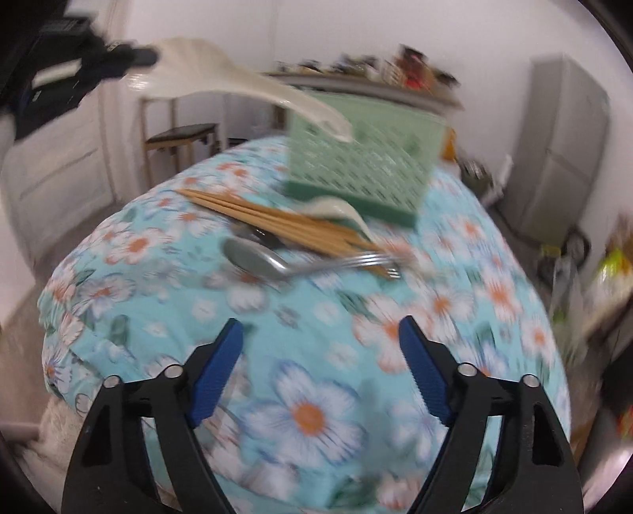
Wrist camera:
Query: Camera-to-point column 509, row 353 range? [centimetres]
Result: Somewhere near 15.0 cm.
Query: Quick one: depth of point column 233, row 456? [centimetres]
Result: Estimated at 8.6 cm.
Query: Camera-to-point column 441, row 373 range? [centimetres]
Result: Point column 441, row 373 sits about 7.0 cm away.
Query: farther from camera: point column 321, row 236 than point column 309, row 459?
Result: yes
